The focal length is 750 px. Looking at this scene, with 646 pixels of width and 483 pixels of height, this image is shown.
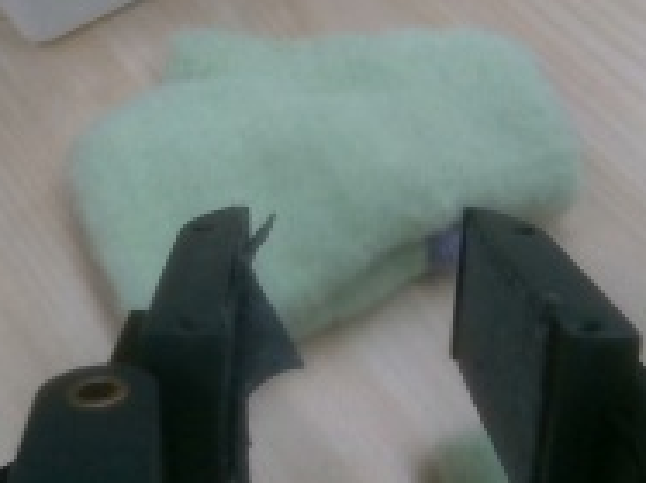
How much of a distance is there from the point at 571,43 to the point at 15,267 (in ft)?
0.536

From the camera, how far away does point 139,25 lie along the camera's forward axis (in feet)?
0.681

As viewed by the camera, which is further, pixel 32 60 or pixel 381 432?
pixel 32 60

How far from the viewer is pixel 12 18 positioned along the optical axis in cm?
19.6

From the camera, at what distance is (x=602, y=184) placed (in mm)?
196

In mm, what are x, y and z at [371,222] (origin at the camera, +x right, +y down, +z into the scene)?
(9, -4, 137)

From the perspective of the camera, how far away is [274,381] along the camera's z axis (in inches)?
6.43

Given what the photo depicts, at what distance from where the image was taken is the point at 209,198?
150mm

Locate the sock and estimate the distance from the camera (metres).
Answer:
(333,167), 0.141 metres

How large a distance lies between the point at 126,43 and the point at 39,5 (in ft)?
0.084

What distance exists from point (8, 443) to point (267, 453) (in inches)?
2.09

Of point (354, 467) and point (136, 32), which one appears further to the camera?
point (136, 32)

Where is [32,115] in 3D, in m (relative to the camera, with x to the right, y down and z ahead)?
(-0.075, -0.033, 0.190)

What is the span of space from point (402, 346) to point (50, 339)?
0.078 metres

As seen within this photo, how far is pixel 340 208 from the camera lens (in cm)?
13.8

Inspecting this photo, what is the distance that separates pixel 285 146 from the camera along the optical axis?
147 millimetres

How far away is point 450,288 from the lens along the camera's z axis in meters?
0.177
